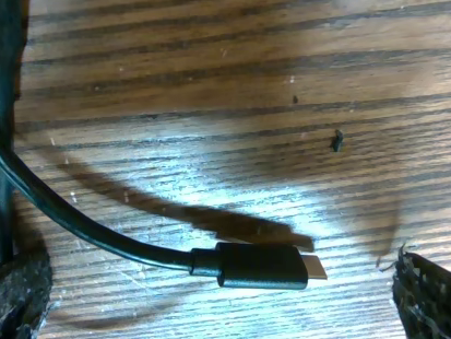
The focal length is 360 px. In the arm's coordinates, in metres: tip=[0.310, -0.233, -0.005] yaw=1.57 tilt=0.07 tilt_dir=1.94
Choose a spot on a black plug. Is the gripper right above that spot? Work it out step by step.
Black plug: at (257, 266)
Spot straight below the gripper: (222, 268)
Offset right in the picture ≈ 0.008 m
Offset up in the picture ≈ 0.005 m
Picture right, in the arm's axes = (cos(yaw), sin(yaw)) = (cos(1.57), sin(1.57)) = (0.001, 1.000)
Picture up, in the arm's axes = (-sin(yaw), cos(yaw)) = (-1.000, 0.001)
Move = offset right × picture right + offset up × picture up = 0.008 × (0.001, 1.000) + 0.005 × (-1.000, 0.001) = (-0.005, 0.008) m
New position = tip + move = (0.310, -0.233) + (-0.005, 0.008) = (0.305, -0.225) m
Length of the move = √((-0.005)² + 0.008²) = 0.009 m
Lined up (within 0.02 m)? 0.009 < 0.02, so yes
